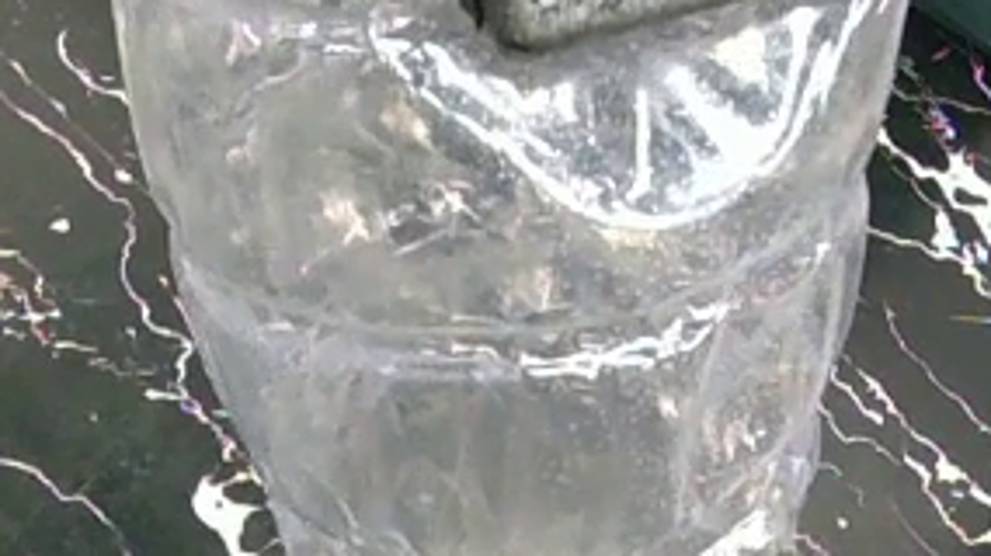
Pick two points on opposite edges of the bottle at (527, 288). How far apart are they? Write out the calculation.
Physical size: about 5.6 cm
Opposite edges: (195, 334), (860, 244)
Apparent size = sqrt((860 - 195)^2 + (334 - 244)^2) = 671 px
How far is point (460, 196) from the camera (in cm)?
9.2
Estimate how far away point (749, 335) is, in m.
0.11
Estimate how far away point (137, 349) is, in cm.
38.7
